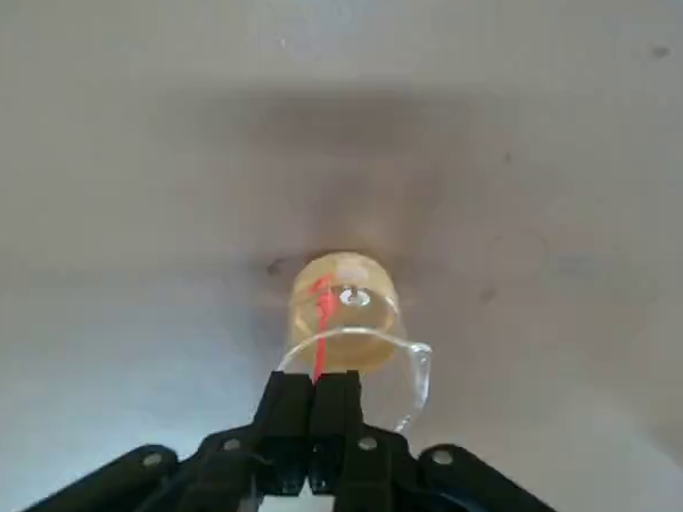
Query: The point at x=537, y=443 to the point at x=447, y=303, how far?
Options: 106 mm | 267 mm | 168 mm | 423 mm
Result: 168 mm
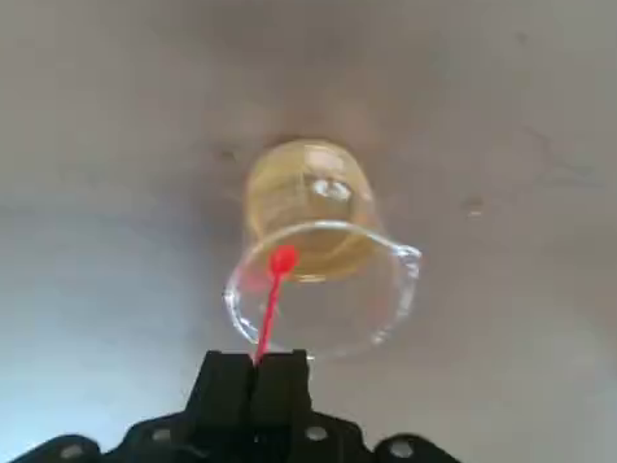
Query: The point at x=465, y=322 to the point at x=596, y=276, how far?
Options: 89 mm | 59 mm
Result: 89 mm
